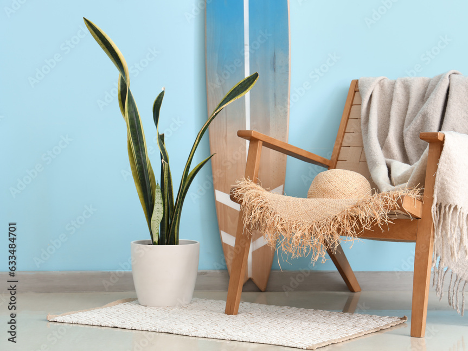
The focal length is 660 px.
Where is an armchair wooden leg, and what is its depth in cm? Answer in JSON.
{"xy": [425, 248], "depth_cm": 180.9}
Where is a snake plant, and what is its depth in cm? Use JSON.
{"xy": [138, 153], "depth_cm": 214.1}
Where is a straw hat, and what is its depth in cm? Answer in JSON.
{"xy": [316, 211], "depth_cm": 185.8}
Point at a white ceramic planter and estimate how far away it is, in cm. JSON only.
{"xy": [165, 272], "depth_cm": 215.6}
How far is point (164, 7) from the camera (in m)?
2.597
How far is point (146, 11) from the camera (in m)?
2.588
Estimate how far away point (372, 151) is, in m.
2.304
